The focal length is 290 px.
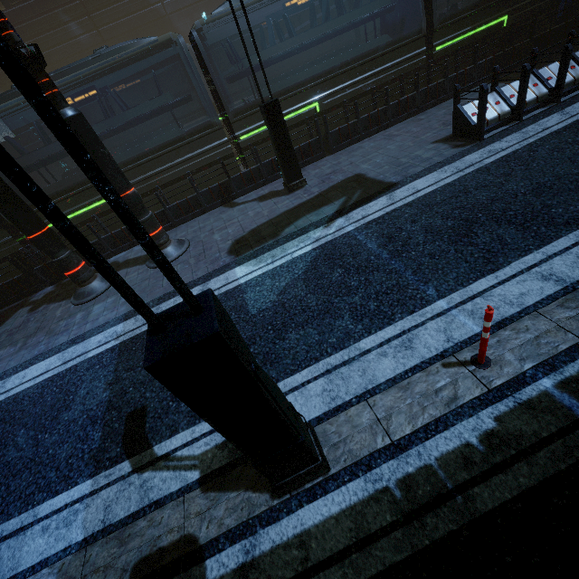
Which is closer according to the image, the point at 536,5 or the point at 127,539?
the point at 127,539

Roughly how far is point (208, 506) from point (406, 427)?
95.8 inches

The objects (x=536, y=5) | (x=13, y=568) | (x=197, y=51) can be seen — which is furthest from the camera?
(x=536, y=5)

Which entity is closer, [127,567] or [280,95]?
[127,567]

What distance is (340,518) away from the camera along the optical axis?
2873 millimetres

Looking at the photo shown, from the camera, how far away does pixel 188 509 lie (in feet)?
11.0

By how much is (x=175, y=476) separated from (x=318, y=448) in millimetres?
1992

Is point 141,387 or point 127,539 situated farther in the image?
point 141,387

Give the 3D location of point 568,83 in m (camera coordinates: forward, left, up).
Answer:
(7.88, -7.60, 5.60)

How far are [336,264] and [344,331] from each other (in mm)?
1728

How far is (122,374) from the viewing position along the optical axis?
547 centimetres

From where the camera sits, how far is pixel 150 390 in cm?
495

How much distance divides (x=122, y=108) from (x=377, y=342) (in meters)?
11.0

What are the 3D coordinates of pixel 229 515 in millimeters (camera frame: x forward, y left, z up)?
(3186, 662, -2484)

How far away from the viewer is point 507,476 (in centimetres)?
271

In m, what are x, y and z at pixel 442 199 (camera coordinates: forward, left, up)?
(6.29, -3.33, 1.96)

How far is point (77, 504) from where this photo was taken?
3.87 meters

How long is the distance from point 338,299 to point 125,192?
6.19m

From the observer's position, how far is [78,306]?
820 cm

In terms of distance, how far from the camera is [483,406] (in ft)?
10.5

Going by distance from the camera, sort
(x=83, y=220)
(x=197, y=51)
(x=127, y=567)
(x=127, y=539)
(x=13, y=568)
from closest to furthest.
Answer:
(x=127, y=567), (x=127, y=539), (x=13, y=568), (x=197, y=51), (x=83, y=220)

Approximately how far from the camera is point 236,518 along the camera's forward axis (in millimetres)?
3139

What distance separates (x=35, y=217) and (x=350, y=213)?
310 inches
